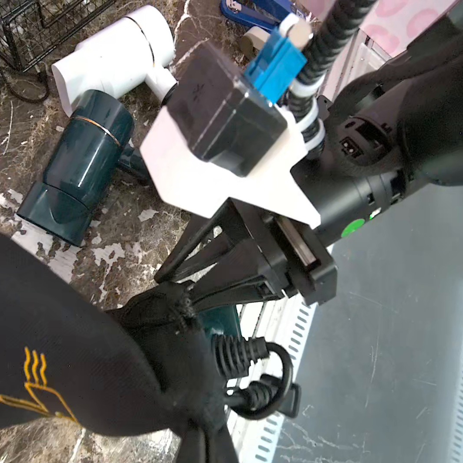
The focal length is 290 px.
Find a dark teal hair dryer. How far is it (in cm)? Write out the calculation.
Location: (62, 198)
Opposite edges: (56, 236), (125, 109)
Apparent size = sqrt((125 - 56)^2 + (236 - 109)^2) = 145 px
Real size ≈ 15.4 cm
Depth = focal length * real size / apparent size = 290 * 15.4 / 145 = 30.8 cm
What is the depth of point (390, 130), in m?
0.15
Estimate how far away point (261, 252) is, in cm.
15.6
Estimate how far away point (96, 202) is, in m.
0.33
